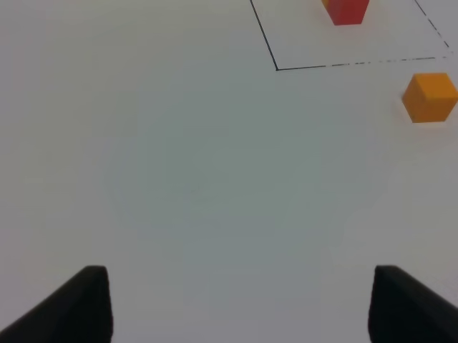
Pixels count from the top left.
Prompt: How far ahead of your fingertips is the orange cube located at (430, 98), counting only the way the gripper faces? Tell me briefly.
Response: 13.1 in more.

Prompt: what sideways move puts the gripper in line with the orange cube located at (430, 98)? Reply in plain English.
Response: 7.8 in right to line up with the orange cube located at (430, 98).

